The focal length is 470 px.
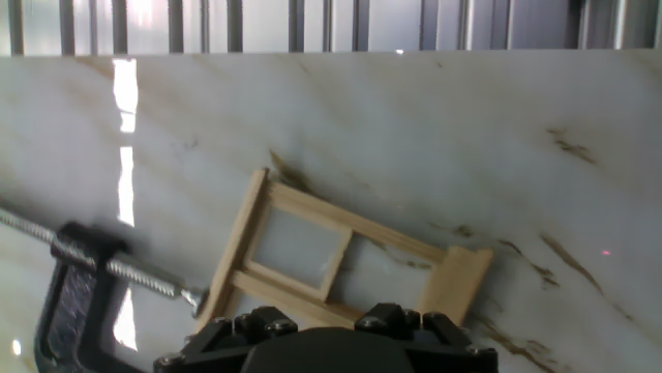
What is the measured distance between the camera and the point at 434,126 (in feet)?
0.910

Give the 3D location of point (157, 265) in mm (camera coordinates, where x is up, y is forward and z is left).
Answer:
(-57, 319, 120)

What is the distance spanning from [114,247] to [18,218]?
0.069m

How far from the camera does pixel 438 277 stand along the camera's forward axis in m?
0.276

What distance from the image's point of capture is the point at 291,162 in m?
0.295

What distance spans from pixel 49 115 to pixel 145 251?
11.4 cm

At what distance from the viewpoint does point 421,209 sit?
0.933 feet

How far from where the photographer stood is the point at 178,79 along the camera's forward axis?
302 mm

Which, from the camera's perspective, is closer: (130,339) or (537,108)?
(537,108)

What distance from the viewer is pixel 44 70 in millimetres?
318

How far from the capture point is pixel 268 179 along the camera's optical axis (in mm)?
283

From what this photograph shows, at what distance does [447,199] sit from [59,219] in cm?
26.4

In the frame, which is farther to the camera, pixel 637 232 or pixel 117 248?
pixel 117 248

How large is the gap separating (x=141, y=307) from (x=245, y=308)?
0.077 meters

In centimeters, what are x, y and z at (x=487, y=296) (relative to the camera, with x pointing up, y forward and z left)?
(-6.9, 28.4, -9.3)

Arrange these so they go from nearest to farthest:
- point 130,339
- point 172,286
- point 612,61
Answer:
point 612,61, point 172,286, point 130,339

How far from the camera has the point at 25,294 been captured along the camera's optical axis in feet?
1.117

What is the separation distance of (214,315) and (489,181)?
0.621 feet

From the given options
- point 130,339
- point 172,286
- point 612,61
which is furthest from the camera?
point 130,339

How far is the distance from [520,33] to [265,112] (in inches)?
6.17

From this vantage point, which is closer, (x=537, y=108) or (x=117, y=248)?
(x=537, y=108)

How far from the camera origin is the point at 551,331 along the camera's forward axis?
27.9 centimetres

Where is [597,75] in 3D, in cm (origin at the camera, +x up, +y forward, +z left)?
(5.9, 25.9, -14.5)
